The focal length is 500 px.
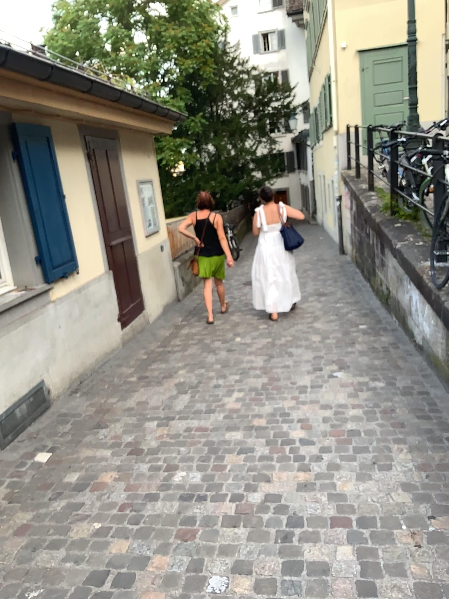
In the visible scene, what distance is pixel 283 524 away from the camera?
7.60 feet

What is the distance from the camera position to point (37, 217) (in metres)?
4.07

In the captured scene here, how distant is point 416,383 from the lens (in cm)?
376

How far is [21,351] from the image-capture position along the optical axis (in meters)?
3.68

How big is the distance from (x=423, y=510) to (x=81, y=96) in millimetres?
3964

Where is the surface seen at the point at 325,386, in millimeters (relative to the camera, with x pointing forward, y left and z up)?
(3928, -778, -689)

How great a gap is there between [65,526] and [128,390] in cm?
185

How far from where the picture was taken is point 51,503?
2691mm

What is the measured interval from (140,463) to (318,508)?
3.73 feet

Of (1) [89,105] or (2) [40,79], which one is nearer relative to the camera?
(2) [40,79]

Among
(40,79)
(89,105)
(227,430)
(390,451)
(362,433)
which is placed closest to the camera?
(390,451)

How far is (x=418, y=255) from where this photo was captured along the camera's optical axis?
4445 millimetres

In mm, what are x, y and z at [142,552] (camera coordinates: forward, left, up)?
(2225, 366, -1124)

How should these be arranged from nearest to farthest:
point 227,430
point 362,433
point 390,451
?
point 390,451 < point 362,433 < point 227,430

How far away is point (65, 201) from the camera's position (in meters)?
4.52

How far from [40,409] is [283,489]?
210cm

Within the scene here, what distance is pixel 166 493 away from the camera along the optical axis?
105 inches

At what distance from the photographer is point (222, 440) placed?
10.6 feet

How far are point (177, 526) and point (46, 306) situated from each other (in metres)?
2.30

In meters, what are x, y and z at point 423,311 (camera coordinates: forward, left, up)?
(4.23, -1.66, -0.11)

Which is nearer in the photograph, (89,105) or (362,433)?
(362,433)

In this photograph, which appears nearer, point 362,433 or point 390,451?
point 390,451

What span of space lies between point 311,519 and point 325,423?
1009mm
